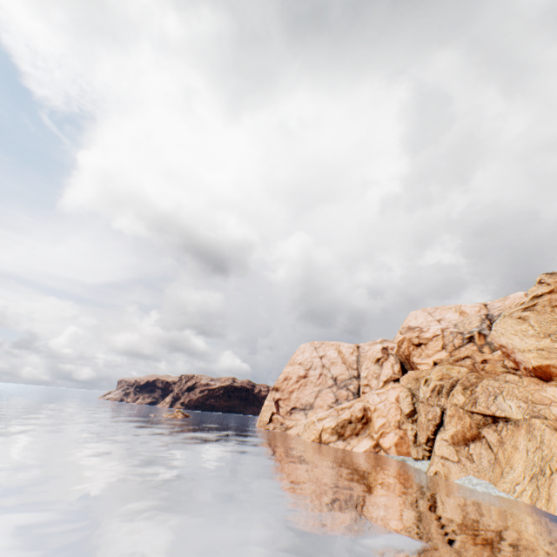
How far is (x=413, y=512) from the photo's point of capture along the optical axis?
21.8 m

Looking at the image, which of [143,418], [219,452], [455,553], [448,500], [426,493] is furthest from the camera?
[143,418]

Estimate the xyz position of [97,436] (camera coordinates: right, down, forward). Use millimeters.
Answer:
(-26971, 23591, 41594)

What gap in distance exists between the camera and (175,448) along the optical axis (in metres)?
37.7

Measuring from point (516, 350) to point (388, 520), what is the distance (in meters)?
37.2

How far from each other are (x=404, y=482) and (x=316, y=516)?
56.4 ft

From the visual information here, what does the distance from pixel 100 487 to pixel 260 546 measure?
1395 centimetres

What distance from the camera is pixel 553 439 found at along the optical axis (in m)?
30.4

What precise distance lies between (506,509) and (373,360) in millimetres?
47244

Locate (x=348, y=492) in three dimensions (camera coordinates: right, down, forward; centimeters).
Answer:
(640, 1953, 2545)

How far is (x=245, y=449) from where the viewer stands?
4194cm

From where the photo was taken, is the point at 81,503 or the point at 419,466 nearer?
the point at 81,503

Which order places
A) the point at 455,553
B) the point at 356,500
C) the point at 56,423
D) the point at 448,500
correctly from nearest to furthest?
1. the point at 455,553
2. the point at 356,500
3. the point at 448,500
4. the point at 56,423

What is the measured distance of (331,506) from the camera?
2136 centimetres

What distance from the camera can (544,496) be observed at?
26359 millimetres

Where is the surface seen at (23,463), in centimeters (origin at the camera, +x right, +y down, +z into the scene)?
(-2307, 1671, 2516)

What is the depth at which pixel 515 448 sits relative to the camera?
32.4m

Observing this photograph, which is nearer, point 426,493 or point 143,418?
point 426,493

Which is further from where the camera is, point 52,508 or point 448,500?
point 448,500

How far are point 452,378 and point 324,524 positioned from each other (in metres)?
36.7

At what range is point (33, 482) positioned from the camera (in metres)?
20.8

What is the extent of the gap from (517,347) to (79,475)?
56.9 metres

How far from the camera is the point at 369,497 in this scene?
2444 centimetres
